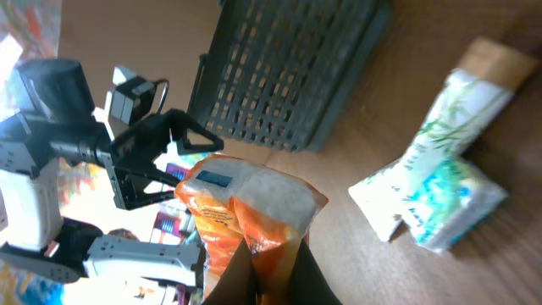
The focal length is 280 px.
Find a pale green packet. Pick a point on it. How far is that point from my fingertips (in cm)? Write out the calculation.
Where the fingertips would meet: pixel (267, 252), depth ≈ 9.5 cm
Pale green packet: pixel (456, 197), depth ≈ 21.2 cm
Ahead = object depth - fingertip depth = 21.2 - 9.5 = 11.7 cm
Right of the fingertips ≈ 14.6 cm
Down from the fingertips ≈ 0.1 cm
Total distance = sqrt(ahead^2 + right^2 + down^2) = sqrt(11.7^2 + 14.6^2 + 0.1^2) = 18.7 cm
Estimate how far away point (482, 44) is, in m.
0.217
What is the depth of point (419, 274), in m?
0.256
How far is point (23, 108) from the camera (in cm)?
31.7
